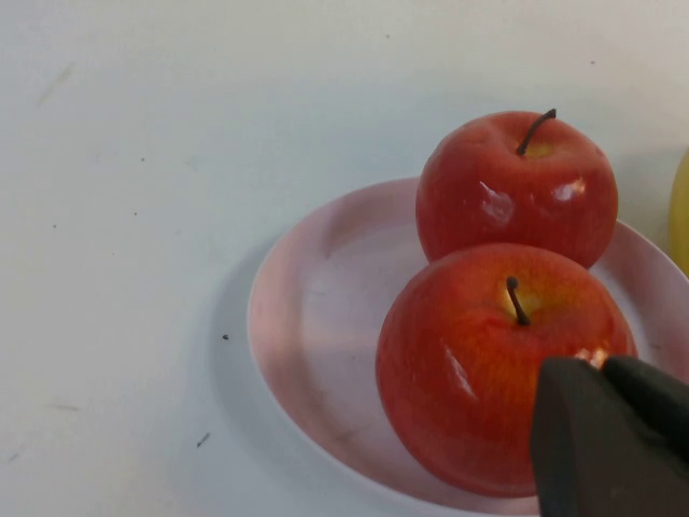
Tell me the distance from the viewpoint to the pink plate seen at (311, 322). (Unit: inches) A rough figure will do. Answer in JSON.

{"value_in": 11}

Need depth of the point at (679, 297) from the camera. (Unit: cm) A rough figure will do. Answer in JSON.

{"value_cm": 28}

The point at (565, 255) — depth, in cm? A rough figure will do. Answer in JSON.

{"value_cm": 24}

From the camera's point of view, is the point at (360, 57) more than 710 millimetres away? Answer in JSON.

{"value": false}

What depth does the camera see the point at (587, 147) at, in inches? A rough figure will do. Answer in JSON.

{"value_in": 10}

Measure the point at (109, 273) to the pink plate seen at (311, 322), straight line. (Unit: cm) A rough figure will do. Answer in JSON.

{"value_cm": 10}

